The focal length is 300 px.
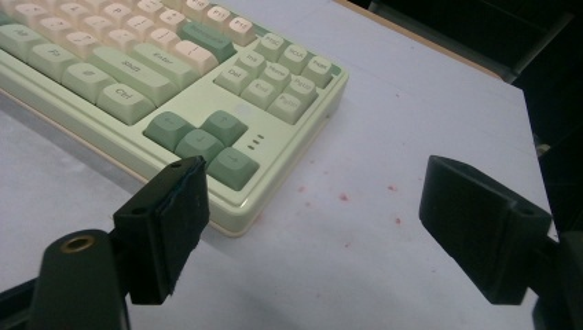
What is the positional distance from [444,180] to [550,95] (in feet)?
5.643

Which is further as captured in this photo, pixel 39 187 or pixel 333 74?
pixel 333 74

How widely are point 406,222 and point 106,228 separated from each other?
0.164 m

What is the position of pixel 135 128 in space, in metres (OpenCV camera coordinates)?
(-0.077, -0.019, 0.147)

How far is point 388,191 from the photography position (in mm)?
199

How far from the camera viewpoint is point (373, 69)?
1.025ft

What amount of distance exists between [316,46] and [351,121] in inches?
4.58

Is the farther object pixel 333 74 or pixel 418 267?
pixel 333 74

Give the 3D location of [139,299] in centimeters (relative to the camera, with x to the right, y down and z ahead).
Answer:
(-3.5, 3.1, 6.8)

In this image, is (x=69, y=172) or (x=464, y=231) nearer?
(x=464, y=231)

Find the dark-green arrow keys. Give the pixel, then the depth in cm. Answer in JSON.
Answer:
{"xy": [202, 140], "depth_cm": 14.4}

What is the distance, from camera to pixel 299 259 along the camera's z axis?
0.150 metres

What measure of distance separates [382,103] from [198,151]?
0.190m

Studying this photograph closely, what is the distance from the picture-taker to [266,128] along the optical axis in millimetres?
170

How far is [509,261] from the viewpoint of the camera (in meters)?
0.069

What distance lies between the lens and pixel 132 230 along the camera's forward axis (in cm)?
6.5

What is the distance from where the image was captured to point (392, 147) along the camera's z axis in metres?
0.233

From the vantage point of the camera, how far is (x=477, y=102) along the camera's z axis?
1.085ft
